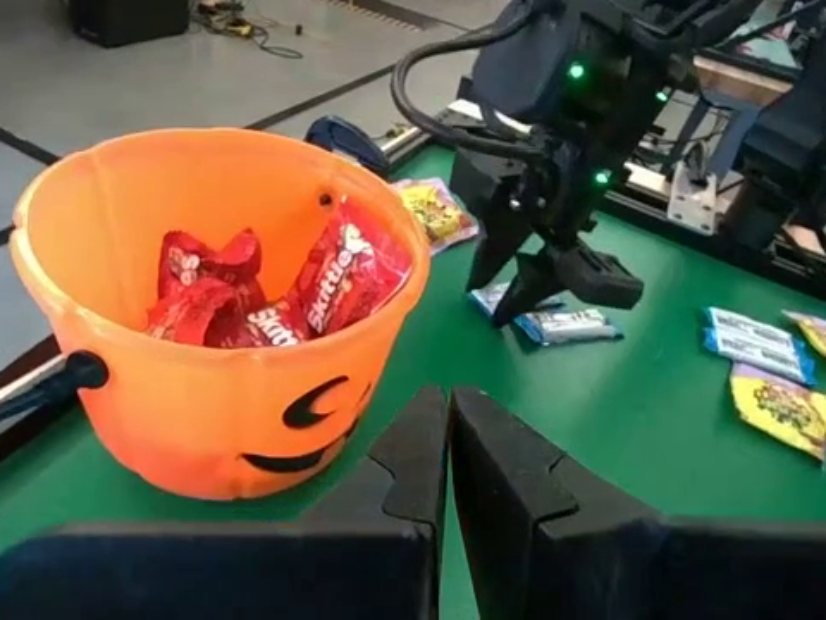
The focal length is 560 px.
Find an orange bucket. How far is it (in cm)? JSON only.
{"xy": [228, 422], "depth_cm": 21.6}
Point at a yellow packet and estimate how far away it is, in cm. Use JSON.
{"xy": [773, 405], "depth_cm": 41.9}
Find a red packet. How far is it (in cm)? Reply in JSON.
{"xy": [353, 274], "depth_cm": 29.4}
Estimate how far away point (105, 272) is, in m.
0.296
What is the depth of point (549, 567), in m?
0.055
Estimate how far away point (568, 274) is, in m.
0.351
